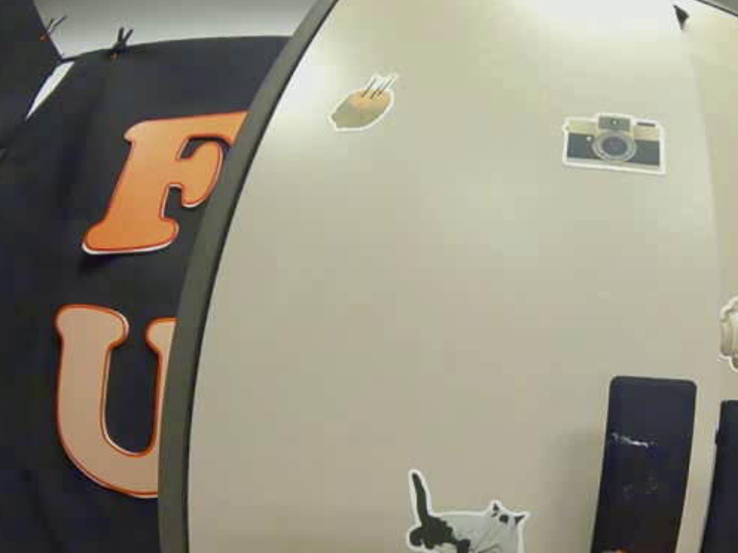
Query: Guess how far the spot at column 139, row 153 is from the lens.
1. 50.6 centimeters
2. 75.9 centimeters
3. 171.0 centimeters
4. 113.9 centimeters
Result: 2
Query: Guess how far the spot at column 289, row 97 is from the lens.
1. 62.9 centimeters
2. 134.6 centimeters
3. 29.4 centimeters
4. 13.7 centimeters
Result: 3
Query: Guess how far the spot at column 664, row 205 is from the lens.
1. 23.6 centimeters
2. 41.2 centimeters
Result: 1
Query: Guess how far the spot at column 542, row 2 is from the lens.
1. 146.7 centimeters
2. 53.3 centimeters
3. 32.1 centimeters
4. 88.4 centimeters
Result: 3
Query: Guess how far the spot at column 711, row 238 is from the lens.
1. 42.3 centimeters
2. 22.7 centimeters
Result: 2
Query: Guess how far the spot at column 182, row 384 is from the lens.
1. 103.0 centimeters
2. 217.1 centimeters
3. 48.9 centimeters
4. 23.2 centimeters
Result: 4
